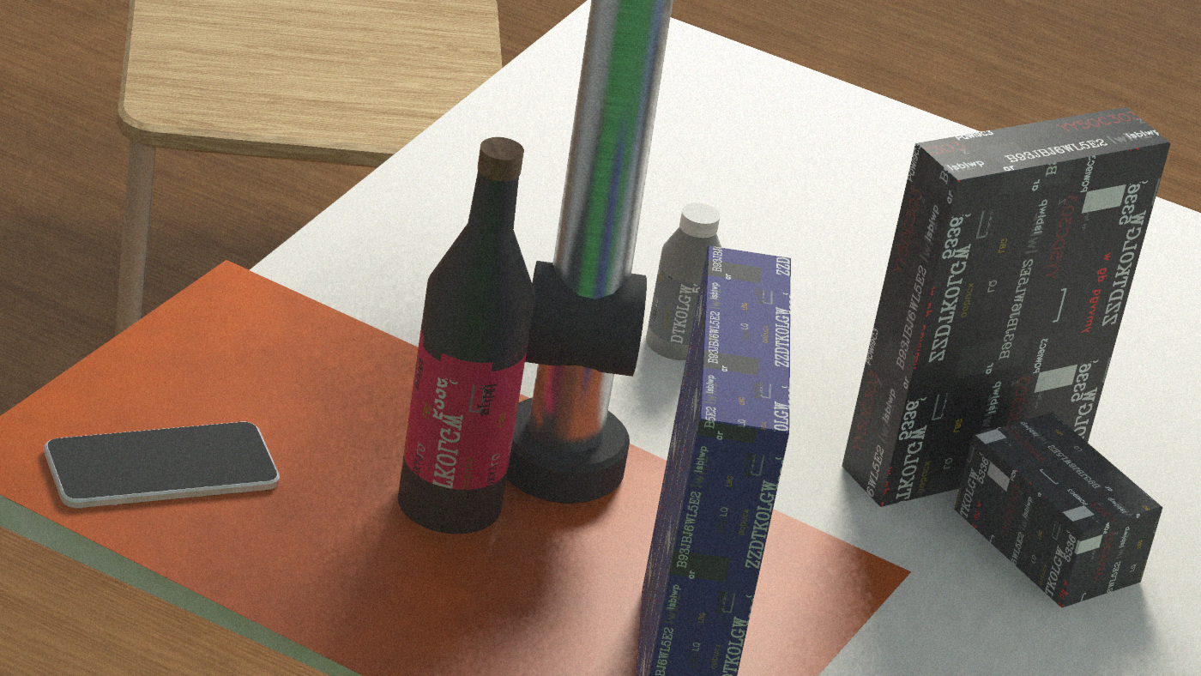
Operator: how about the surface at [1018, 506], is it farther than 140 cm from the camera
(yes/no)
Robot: yes
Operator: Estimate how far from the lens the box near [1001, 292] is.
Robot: ~243 cm
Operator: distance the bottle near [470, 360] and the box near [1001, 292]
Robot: ~40 cm
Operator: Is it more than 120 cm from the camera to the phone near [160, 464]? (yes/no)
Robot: yes
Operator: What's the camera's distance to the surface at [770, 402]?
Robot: ~207 cm
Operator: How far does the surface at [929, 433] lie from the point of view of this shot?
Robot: ~248 cm
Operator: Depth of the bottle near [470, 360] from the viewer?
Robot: ~231 cm
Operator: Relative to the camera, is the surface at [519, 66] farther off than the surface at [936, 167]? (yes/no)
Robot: yes
